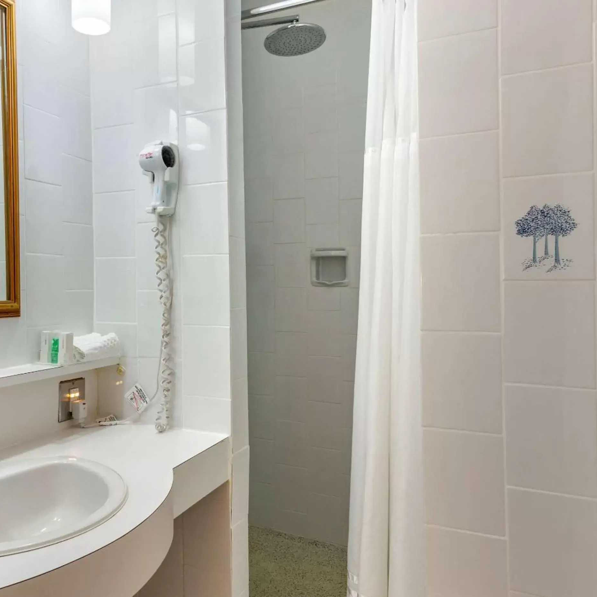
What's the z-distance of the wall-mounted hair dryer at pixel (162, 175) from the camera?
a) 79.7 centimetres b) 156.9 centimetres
b) 156.9 centimetres

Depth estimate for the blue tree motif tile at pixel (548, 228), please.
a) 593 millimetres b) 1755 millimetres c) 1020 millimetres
c) 1020 millimetres

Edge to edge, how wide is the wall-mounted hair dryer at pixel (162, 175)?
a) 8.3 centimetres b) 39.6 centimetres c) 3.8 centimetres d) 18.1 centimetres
a) 8.3 centimetres

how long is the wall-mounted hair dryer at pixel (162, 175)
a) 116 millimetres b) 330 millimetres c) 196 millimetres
c) 196 millimetres

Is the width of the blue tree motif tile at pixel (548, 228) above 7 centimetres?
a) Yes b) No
a) Yes

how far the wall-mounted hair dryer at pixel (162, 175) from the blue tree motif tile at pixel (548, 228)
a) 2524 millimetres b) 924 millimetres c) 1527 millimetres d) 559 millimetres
b) 924 millimetres

